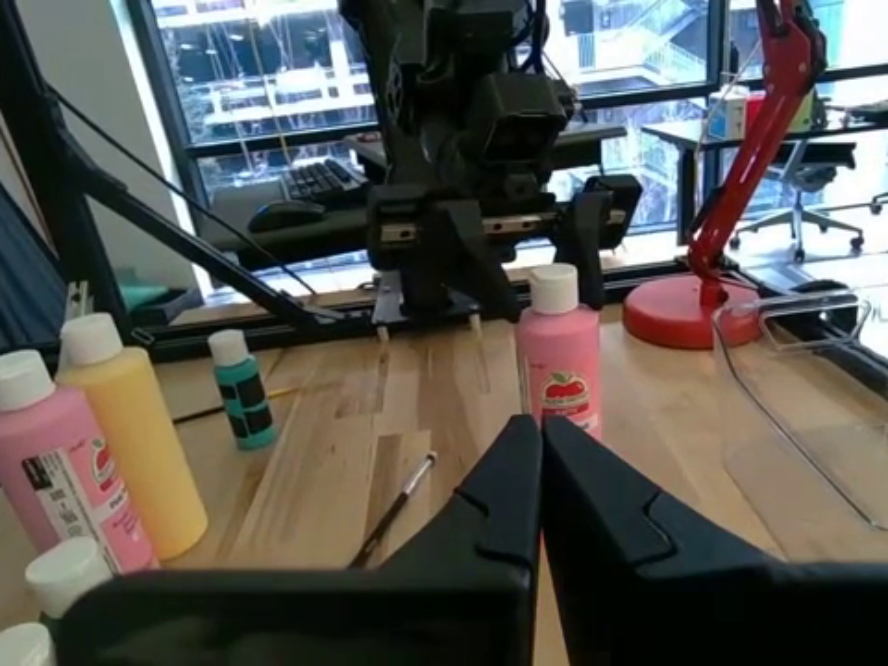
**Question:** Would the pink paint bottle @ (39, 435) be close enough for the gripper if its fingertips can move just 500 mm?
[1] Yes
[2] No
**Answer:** 1

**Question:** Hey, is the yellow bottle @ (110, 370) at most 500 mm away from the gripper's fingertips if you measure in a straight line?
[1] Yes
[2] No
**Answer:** 1

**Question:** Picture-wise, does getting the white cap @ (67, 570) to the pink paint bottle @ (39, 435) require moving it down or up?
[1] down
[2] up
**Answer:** 2

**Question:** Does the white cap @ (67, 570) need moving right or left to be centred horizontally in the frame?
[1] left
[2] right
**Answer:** 2

